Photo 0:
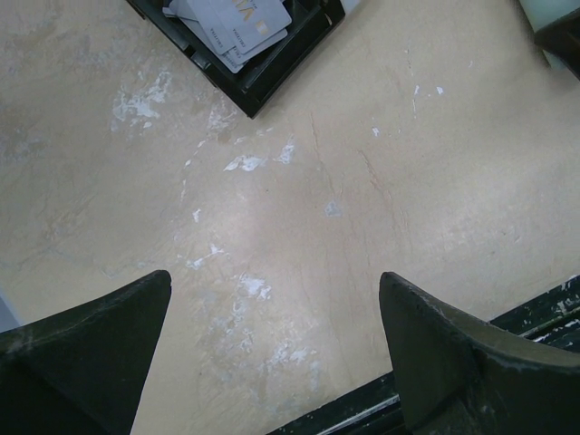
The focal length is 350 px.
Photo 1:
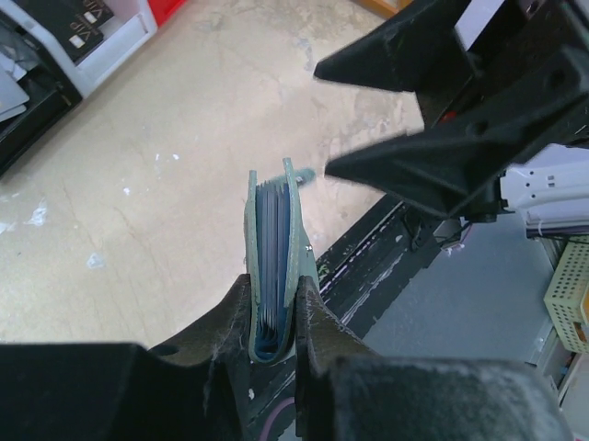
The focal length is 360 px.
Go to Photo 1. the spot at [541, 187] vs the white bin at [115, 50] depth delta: 13.7 cm
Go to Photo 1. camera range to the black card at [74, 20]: 37.4 cm
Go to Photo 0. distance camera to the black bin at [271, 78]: 29.7 cm
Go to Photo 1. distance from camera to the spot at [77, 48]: 37.4 cm
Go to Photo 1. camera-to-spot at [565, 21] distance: 15.4 cm
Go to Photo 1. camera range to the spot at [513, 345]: 81.6 cm
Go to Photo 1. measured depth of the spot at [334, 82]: 24.8 cm
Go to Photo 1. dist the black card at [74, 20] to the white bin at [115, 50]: 5.3 cm
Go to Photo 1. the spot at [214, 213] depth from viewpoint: 46.3 cm
